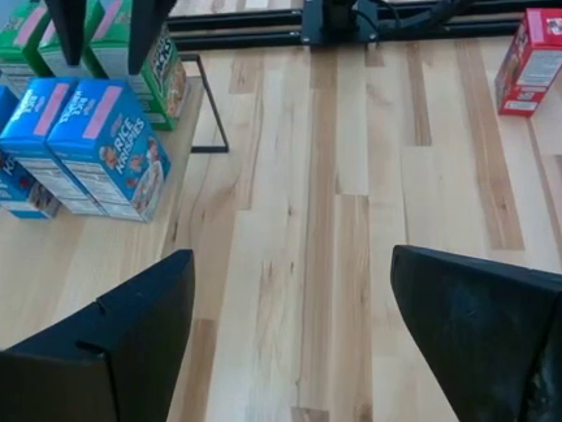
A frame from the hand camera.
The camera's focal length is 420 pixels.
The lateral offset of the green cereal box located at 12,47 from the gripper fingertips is twenty-four centimetres left.
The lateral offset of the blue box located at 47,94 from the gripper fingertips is eighteen centimetres left.
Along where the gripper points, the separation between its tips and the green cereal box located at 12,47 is thirty-two centimetres.
